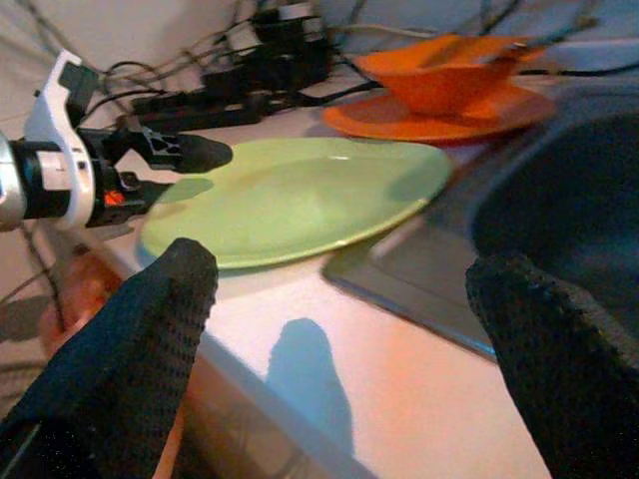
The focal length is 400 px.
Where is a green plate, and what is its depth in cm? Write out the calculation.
Pixel: (294, 199)
Opposite edges: (146, 220), (448, 174)
Span in the image = sqrt((448 - 146)**2 + (220 - 174)**2) = 305 px
True span ~ 22.4 cm
Depth = focal length * true span / span in the image = 400 * 22.4 / 305 = 29.4 cm
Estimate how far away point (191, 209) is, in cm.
31.9
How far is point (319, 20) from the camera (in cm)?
68.5
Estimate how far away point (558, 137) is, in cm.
34.9
